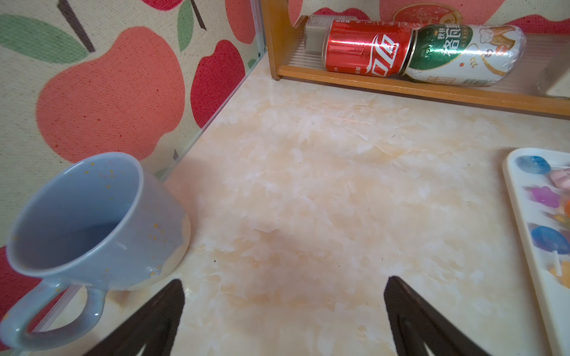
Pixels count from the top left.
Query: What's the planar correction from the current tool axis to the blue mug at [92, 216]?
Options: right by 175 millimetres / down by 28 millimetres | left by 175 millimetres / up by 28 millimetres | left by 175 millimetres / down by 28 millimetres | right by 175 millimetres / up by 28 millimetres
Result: left by 175 millimetres / down by 28 millimetres
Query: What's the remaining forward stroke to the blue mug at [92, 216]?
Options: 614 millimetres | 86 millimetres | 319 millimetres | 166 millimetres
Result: 86 millimetres
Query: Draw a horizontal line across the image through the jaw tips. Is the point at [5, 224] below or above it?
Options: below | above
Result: above
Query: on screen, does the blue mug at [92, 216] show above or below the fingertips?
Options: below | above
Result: above
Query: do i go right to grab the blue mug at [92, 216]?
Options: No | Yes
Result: No
